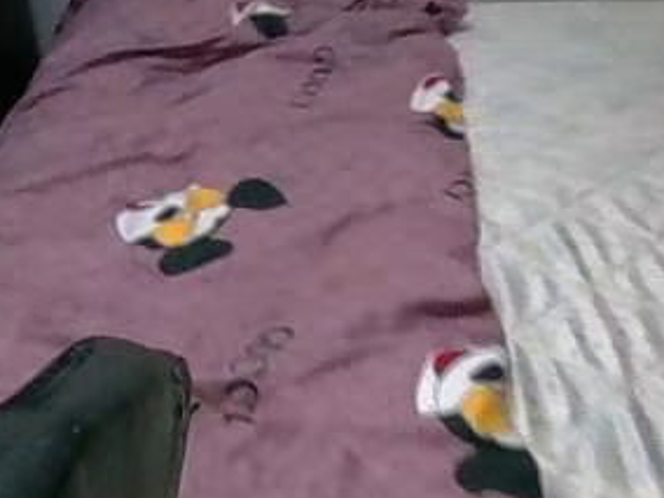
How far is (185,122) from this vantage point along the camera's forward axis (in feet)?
3.11

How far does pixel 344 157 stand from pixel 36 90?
384 mm

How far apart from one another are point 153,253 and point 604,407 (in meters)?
0.36

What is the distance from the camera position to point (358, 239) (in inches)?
28.86

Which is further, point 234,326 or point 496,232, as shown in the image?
point 496,232

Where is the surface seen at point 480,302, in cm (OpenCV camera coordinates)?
(10.3, 3.8, 65.3)

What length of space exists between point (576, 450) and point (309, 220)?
0.31 m

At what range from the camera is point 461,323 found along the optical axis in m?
0.63

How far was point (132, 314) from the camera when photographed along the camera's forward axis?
67.3 centimetres

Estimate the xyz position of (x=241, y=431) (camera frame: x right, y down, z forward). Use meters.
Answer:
(-0.051, 0.106, 0.552)

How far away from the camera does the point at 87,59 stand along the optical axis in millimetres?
1069

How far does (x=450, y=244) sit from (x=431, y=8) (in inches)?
22.14

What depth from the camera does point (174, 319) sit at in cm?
66.2

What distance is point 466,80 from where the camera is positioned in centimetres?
109.0

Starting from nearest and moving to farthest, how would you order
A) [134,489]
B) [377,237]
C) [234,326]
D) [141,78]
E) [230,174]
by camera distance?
[134,489] < [234,326] < [377,237] < [230,174] < [141,78]

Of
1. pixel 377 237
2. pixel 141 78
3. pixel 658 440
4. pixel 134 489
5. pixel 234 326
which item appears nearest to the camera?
pixel 134 489

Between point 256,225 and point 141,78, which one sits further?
point 141,78

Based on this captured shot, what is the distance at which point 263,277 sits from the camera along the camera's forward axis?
698 millimetres

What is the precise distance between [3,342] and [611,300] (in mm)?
421

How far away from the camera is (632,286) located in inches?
27.19

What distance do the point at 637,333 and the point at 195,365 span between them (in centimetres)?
29.8

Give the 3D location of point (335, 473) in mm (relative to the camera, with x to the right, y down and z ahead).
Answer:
(2, 119, 501)

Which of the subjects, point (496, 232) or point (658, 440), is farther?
point (496, 232)
